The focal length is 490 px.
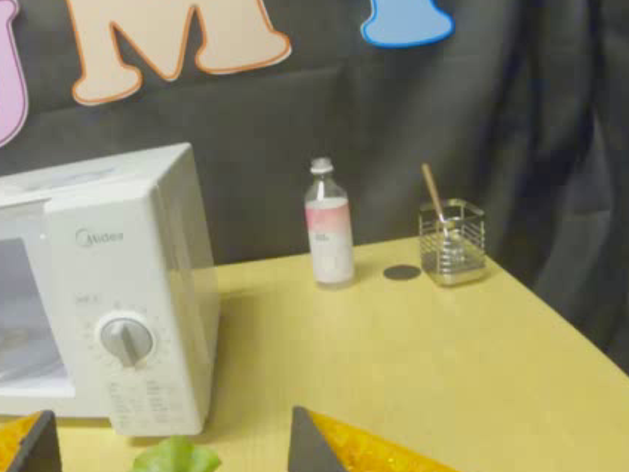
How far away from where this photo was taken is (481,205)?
0.797m

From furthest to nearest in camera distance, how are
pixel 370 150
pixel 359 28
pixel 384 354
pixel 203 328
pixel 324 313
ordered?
pixel 370 150 → pixel 359 28 → pixel 324 313 → pixel 384 354 → pixel 203 328

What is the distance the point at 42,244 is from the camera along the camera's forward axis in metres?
0.314

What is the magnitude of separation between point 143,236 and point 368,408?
25.9 cm

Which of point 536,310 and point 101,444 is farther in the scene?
point 536,310

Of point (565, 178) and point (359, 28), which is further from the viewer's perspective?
point (565, 178)

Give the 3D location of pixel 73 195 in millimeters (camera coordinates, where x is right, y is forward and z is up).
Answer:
(-168, 301, 33)

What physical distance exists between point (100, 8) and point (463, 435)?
789 millimetres

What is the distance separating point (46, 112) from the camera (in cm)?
66.8

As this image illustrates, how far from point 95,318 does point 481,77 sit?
682 mm

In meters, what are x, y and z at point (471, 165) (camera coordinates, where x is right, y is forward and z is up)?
(0.268, 0.757, 0.127)

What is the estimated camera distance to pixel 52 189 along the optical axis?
1.113 feet

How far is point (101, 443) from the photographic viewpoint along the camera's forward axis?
1.173ft

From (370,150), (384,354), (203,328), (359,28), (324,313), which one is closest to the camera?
(203,328)

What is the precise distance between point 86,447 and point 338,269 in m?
0.414

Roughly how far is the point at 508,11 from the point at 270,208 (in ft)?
1.823

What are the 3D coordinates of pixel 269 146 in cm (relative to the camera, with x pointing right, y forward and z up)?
(-6.7, 72.2, 15.7)

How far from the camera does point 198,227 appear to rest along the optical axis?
485mm

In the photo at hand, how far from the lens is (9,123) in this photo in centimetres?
67.1

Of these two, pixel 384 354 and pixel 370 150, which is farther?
pixel 370 150

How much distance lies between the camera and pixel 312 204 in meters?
0.630

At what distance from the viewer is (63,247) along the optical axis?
29.3cm

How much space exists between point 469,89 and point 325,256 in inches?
15.06
